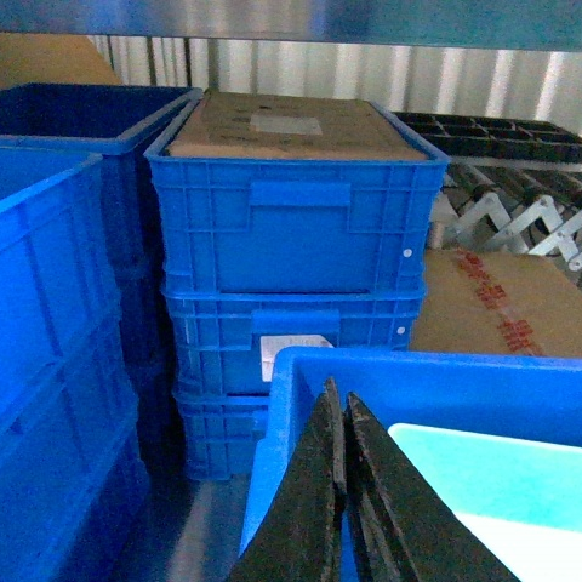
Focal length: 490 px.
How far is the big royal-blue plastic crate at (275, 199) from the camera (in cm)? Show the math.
True size ≈ 29.5 cm
Opposite edges: (159, 199), (431, 201)
Size in the image = √((431 - 159)² + (201 - 199)²) = 272 px
Distance = focal length × true size / size in the image = 490 × 29.5 / 272 = 53.1 cm
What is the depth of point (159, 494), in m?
0.71
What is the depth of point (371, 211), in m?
0.54
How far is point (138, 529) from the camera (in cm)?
66.0
